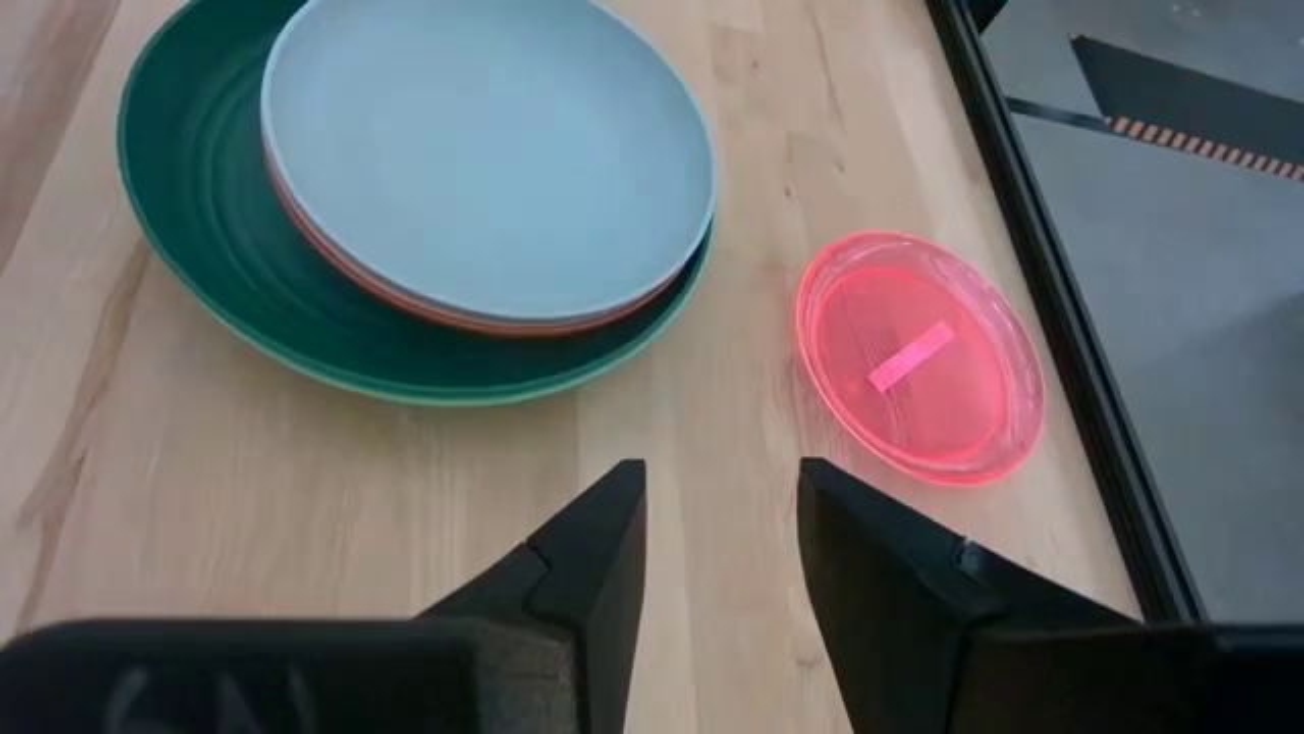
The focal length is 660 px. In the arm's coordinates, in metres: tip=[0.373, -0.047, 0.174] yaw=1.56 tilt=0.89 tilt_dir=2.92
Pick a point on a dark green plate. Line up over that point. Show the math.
Dark green plate: at (194, 266)
Spot straight below the gripper: (565, 628)
Gap right in the image ≈ -0.151 m
Gap up in the image ≈ 0.111 m
Image right, in the arm's axes = (cos(yaw), sin(yaw)) = (cos(1.56), sin(1.56)) = (0.011, 1.000)
Image up, in the arm's axes = (-sin(yaw), cos(yaw)) = (-1.000, 0.011)
Move = gap right · image right + gap up · image up = -0.151 · (0.011, 1.000) + 0.111 · (-1.000, 0.011) = (-0.113, -0.150) m
Goal = tip + move = (0.373, -0.047) + (-0.113, -0.150) = (0.260, -0.197) m
Distance to move = √((-0.113)² + (-0.150)²) = 0.188 m
Already lined up (within 0.02 m)? 0.188 ≥ 0.02, so no
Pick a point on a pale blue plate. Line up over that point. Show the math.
Pale blue plate: at (490, 151)
Spot straight below the gripper: (565, 628)
Gap right in the image ≈ -0.055 m
Gap up in the image ≈ 0.194 m
Image right, in the arm's axes = (cos(yaw), sin(yaw)) = (cos(1.56), sin(1.56)) = (0.011, 1.000)
Image up, in the arm's axes = (-sin(yaw), cos(yaw)) = (-1.000, 0.011)
Move = gap right · image right + gap up · image up = -0.055 · (0.011, 1.000) + 0.194 · (-1.000, 0.011) = (-0.195, -0.053) m
Goal = tip + move = (0.373, -0.047) + (-0.195, -0.053) = (0.178, -0.100) m
Distance to move = √((-0.195)² + (-0.053)²) = 0.202 m
Already lined up (within 0.02 m)? 0.202 ≥ 0.02, so no
